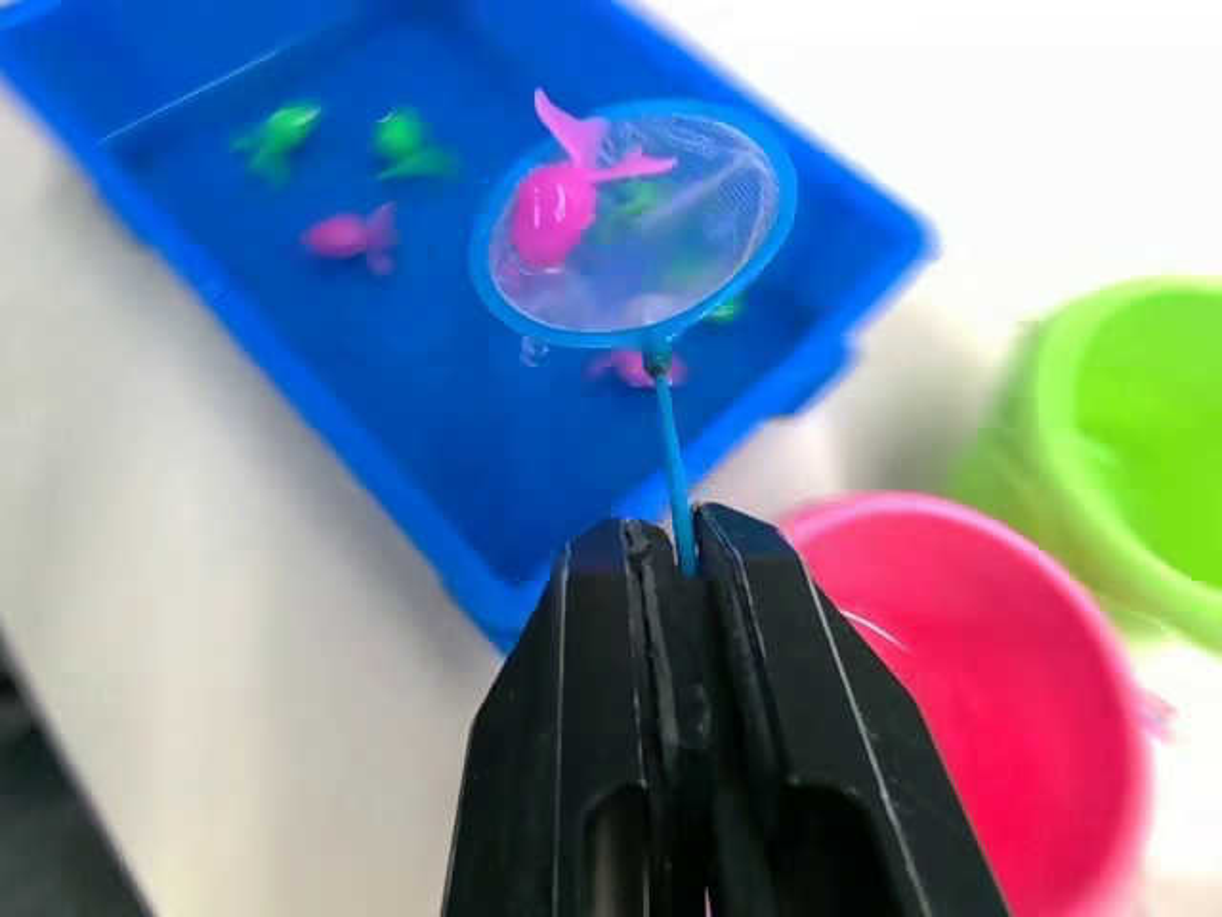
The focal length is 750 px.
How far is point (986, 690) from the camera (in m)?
0.21
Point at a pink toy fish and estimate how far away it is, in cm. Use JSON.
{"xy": [558, 195], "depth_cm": 18.5}
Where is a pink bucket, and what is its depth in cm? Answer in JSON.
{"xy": [1007, 658], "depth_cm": 20.7}
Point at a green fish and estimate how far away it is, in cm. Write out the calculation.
Position in the image: (294, 123)
Opposite edges: (256, 171), (289, 106)
Size in pixels = √((289 - 256)² + (171 - 106)²) = 73 px
Actual size ≈ 3.2 cm
Depth = focal length × actual size / size in pixels = 750 × 3.2 / 73 = 32.9 cm
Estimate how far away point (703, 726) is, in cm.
6.2
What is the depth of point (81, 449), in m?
0.27
